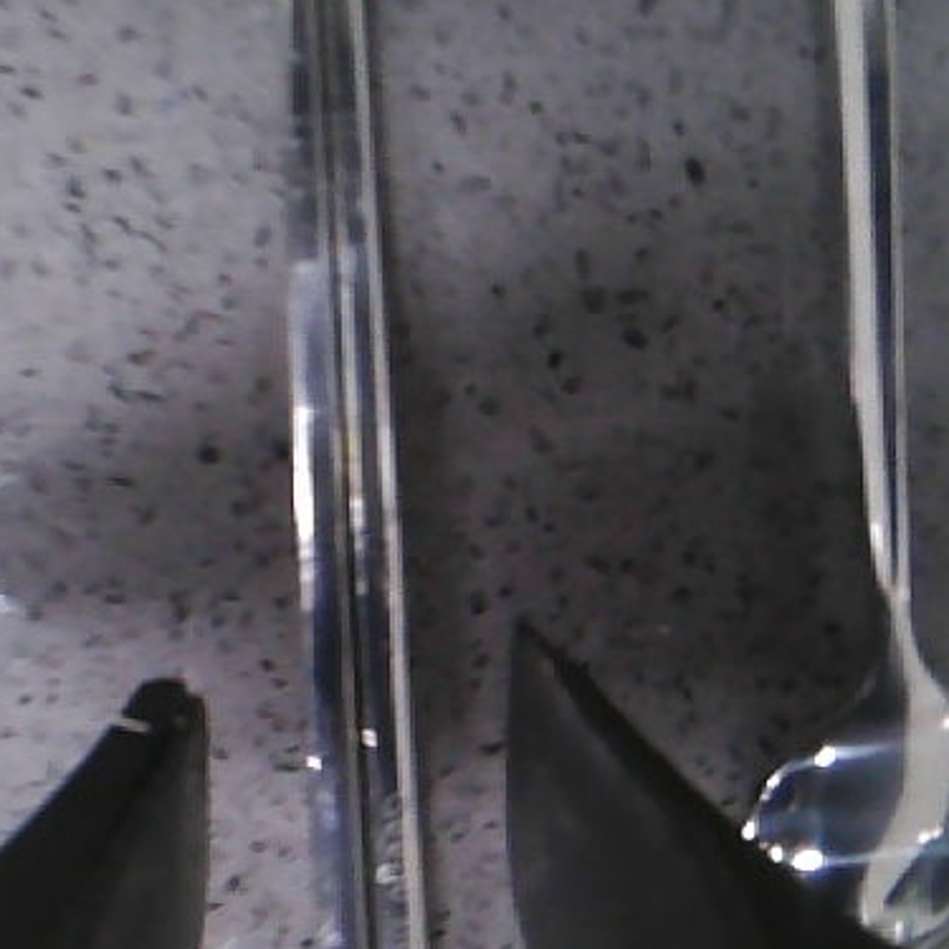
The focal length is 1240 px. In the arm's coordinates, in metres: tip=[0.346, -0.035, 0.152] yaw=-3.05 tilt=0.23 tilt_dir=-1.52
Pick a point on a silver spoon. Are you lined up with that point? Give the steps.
Silver spoon: at (897, 816)
Where the gripper would land: (366, 646)
Error right in the picture ≈ 0.067 m
Error up in the picture ≈ -0.024 m
Picture right, in the arm's axes = (cos(yaw), sin(yaw)) = (cos(-3.05), sin(-3.05)) = (-0.996, -0.091)
Picture up, in the arm's axes = (-sin(yaw), cos(yaw)) = (0.091, -0.996)
Move = error right × picture right + error up × picture up = 0.067 × (-0.996, -0.091) + (-0.024) × (0.091, -0.996) = (-0.069, 0.018) m
New position = tip + move = (0.346, -0.035) + (-0.069, 0.018) = (0.277, -0.017) m
Length of the move = √((-0.069)² + 0.018²) = 0.071 m
Lined up (within 0.02 m)? 0.071 ≥ 0.02, so no
